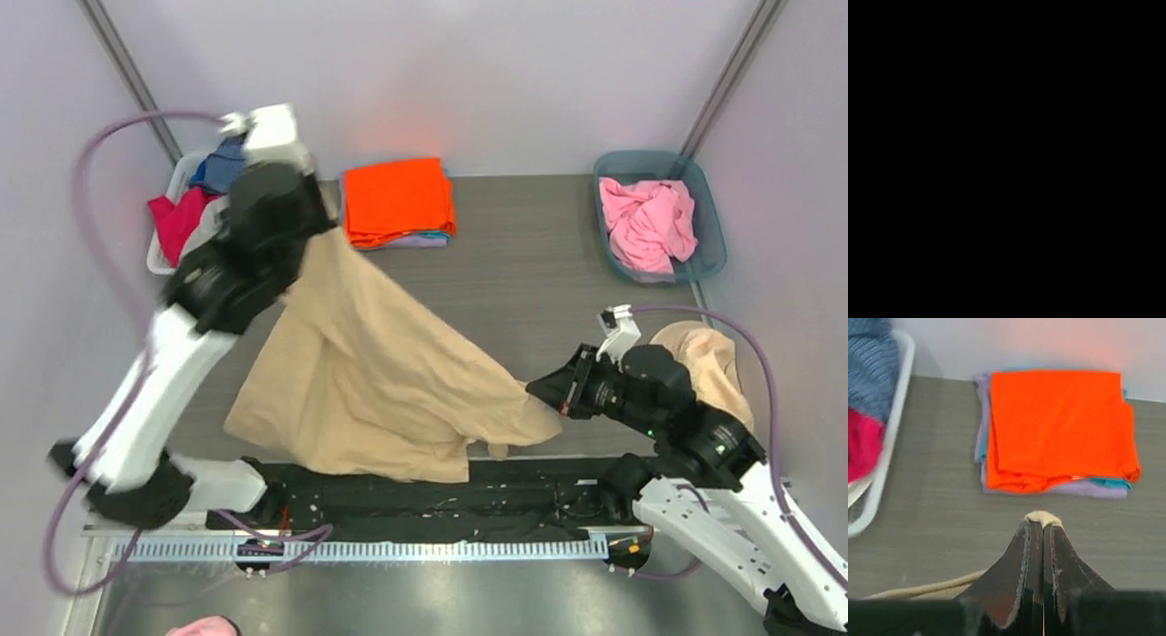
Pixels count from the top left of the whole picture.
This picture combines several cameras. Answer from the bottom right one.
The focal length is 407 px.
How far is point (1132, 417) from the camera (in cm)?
69.5
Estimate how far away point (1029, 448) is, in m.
0.623
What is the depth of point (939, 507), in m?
0.608
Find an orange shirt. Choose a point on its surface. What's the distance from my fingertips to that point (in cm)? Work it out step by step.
Where the fingertips would meet: at (1042, 532), depth ~ 14.9 cm
Orange shirt: at (1061, 429), depth ~ 64.6 cm
Ahead = object depth - fingertip depth = 64.6 - 14.9 = 49.7 cm
Right of the fingertips ~ 1.9 cm
Down from the fingertips ~ -10.1 cm
Straight-line distance = sqrt(ahead**2 + right**2 + down**2) = sqrt(49.7**2 + 1.9**2 + (-10.1)**2) = 50.8 cm
